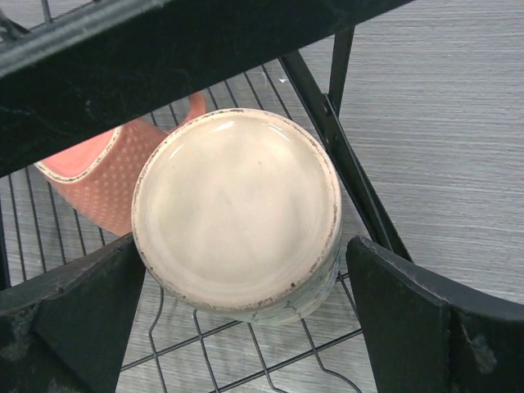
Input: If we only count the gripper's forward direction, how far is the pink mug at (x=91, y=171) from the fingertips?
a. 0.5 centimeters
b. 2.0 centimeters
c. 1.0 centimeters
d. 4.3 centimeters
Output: d
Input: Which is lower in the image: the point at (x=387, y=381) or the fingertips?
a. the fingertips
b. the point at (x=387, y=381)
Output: b
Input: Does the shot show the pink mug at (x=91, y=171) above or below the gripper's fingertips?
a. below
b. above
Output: b
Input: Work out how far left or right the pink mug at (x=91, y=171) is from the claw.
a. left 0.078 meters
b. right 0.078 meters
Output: a
